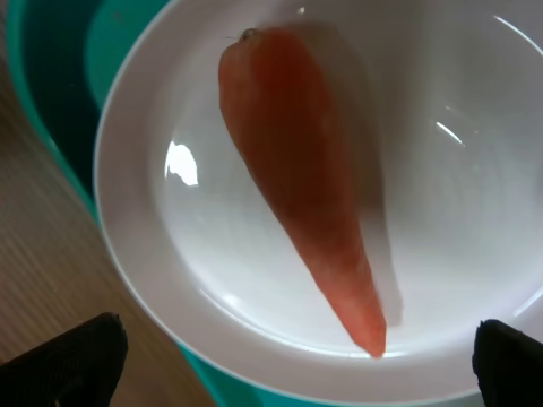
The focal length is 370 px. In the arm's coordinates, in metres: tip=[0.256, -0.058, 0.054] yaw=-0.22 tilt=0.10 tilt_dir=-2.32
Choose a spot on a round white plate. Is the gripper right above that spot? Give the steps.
Round white plate: pixel (503, 180)
Spot straight below the gripper: (303, 245)
Offset right in the picture ≈ 0.069 m
Offset up in the picture ≈ 0.020 m
Picture right, in the arm's axes = (cos(yaw), sin(yaw)) = (cos(-0.22), sin(-0.22)) = (0.976, -0.218)
Picture up, in the arm's axes = (-sin(yaw), cos(yaw)) = (0.218, 0.976)
Move = offset right × picture right + offset up × picture up = 0.069 × (0.976, -0.218) + 0.020 × (0.218, 0.976) = (0.072, 0.004) m
Goal = tip + move = (0.256, -0.058) + (0.072, 0.004) = (0.328, -0.054) m
Length of the move = √(0.072² + 0.004²) = 0.072 m
Lined up (within 0.02 m)? 0.072 ≥ 0.02, so no
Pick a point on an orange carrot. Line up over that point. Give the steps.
Orange carrot: pixel (300, 193)
Spot straight below the gripper: (303, 245)
Offset right in the picture ≈ -0.002 m
Offset up in the picture ≈ 0.022 m
Picture right, in the arm's axes = (cos(yaw), sin(yaw)) = (cos(-0.22), sin(-0.22)) = (0.976, -0.218)
Picture up, in the arm's axes = (-sin(yaw), cos(yaw)) = (0.218, 0.976)
Move = offset right × picture right + offset up × picture up = -0.002 × (0.976, -0.218) + 0.022 × (0.218, 0.976) = (0.003, 0.022) m
Goal = tip + move = (0.256, -0.058) + (0.003, 0.022) = (0.259, -0.036) m
Length of the move = √(0.003² + 0.022²) = 0.022 m
Lined up already (within 0.02 m)? 0.022 ≥ 0.02, so no
